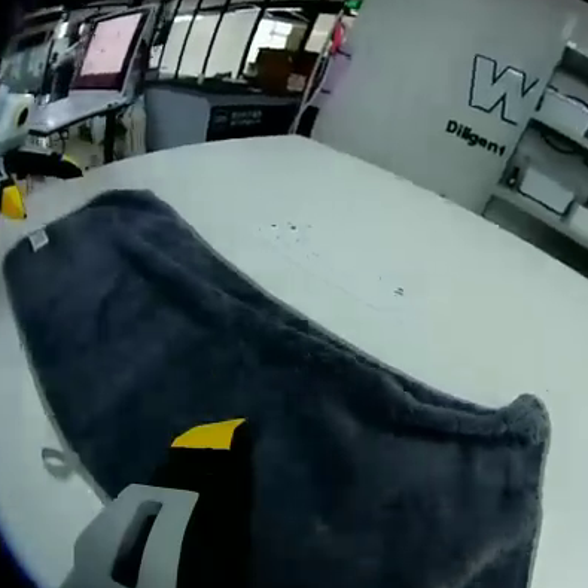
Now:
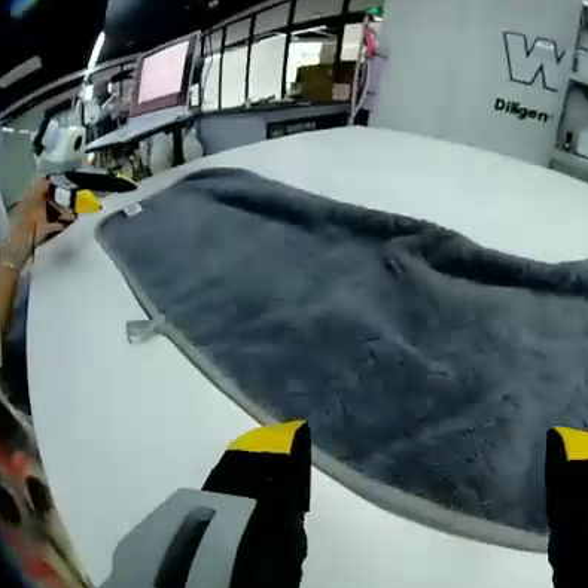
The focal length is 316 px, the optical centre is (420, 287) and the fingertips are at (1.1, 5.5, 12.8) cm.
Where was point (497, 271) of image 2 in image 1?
[426, 428]
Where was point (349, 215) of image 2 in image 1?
[262, 330]
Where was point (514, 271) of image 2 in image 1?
[443, 427]
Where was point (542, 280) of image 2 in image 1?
[471, 434]
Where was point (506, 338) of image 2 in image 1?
[422, 510]
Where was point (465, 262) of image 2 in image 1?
[391, 421]
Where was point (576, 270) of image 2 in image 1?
[508, 419]
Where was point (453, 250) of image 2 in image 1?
[380, 405]
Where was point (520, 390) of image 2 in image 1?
[429, 572]
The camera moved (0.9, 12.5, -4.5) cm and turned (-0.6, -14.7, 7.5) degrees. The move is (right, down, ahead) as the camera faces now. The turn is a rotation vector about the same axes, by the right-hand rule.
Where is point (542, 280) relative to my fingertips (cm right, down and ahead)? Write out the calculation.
Same point in image 1: (471, 434)
Lens distortion: too large to triangulate
Estimated depth: about 28.4 cm
Right of the camera: about 11.5 cm
Down from the camera: about -0.6 cm
Offset = (right, down, depth) - fingertips = (11.5, -0.6, 28.4) - (1.1, 5.5, 12.8) = (10.4, -6.1, 15.6) cm
If I closed now, would that point be between the fingertips? no
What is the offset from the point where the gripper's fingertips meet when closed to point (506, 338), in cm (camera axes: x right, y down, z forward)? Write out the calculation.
Same point in image 1: (422, 510)
Lens distortion: too large to triangulate
Estimated depth: about 22.9 cm
Right of the camera: about 6.5 cm
Down from the camera: about 3.9 cm
Offset = (right, down, depth) - fingertips = (6.5, 3.9, 22.9) - (1.1, 5.5, 12.8) = (5.4, -1.6, 10.1) cm
If I closed now, would that point be between the fingertips? no
